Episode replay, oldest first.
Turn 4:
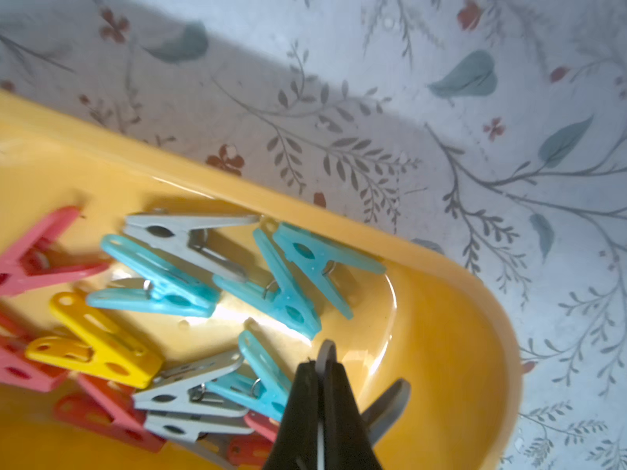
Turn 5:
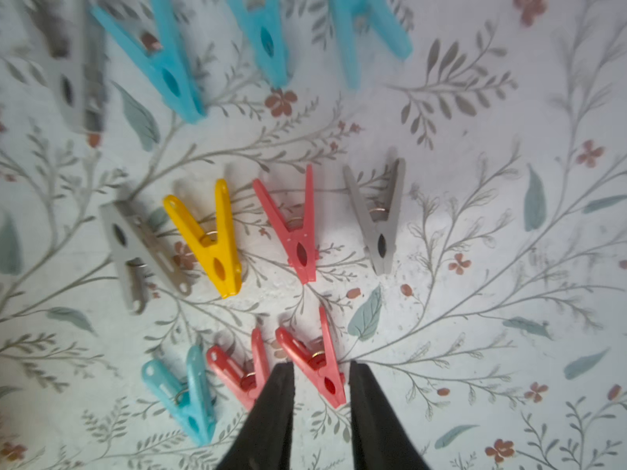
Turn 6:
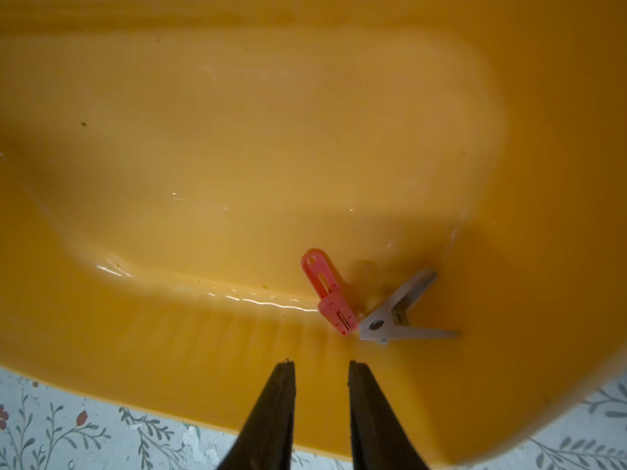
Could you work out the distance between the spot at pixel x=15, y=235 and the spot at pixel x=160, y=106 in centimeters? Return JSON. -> {"value_cm": 11.8}
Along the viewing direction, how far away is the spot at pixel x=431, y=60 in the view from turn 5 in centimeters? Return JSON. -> {"value_cm": 12.7}
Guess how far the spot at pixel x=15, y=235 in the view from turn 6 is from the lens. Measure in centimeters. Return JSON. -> {"value_cm": 14.8}
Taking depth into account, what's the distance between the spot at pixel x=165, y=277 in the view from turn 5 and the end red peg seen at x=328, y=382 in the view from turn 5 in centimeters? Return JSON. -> {"value_cm": 10.4}
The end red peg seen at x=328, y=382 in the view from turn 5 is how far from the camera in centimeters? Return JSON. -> {"value_cm": 15.4}
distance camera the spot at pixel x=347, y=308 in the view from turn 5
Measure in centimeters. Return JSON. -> {"value_cm": 15.5}
